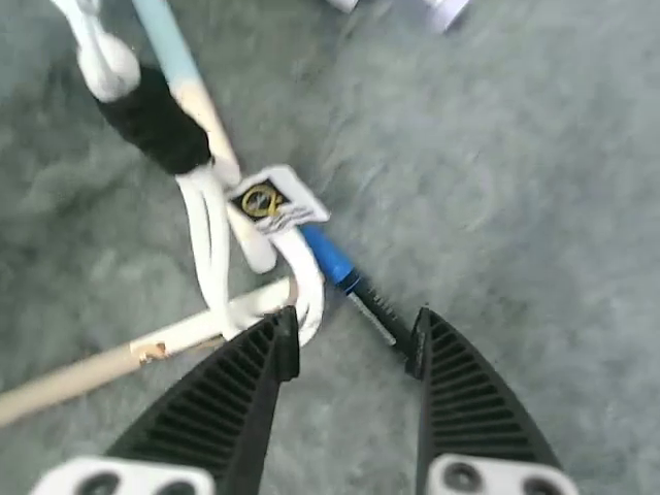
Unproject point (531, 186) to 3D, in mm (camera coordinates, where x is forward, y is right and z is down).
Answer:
(212, 87, -28)

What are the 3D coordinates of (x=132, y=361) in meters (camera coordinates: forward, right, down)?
(0.176, -0.078, 0.043)

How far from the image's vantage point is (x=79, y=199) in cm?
18.4

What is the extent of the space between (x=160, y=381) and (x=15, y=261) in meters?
0.072

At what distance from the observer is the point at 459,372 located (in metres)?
0.104

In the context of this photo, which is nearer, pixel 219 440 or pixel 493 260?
pixel 219 440

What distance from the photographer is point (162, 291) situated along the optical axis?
18.6 cm

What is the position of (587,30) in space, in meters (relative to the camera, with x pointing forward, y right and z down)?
(0.227, 0.121, -0.106)

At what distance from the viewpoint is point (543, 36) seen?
222mm

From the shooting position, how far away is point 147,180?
188mm

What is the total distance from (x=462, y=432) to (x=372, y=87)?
0.521 feet

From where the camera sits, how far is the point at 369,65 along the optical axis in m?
0.206

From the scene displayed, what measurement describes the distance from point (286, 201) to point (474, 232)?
0.281ft

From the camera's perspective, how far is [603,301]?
0.699ft

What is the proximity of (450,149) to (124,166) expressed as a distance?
0.452 ft

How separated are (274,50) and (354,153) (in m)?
0.056

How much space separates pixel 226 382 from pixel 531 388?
0.508 feet

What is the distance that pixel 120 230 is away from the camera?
185 millimetres

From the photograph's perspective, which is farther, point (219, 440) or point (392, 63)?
point (392, 63)

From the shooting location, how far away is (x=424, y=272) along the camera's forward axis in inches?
7.92
